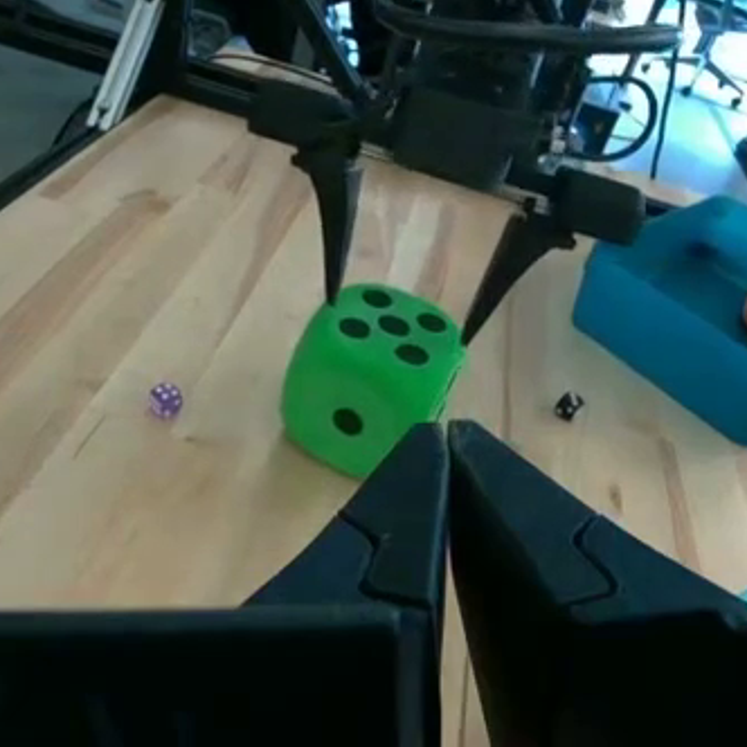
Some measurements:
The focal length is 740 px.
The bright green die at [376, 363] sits 25 cm from the gripper's fingertips.
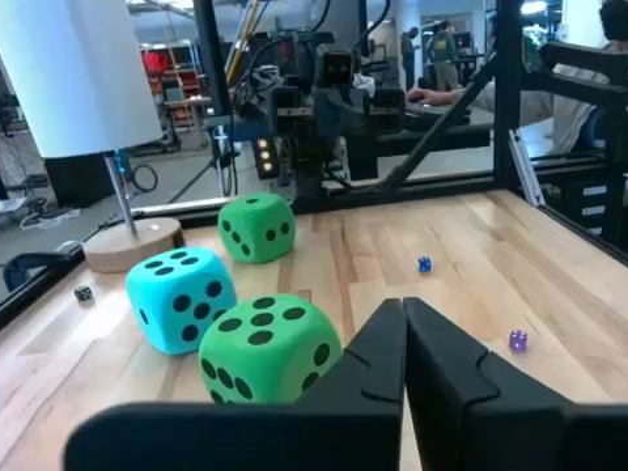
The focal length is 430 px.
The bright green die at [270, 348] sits 19 cm from the gripper's fingertips.
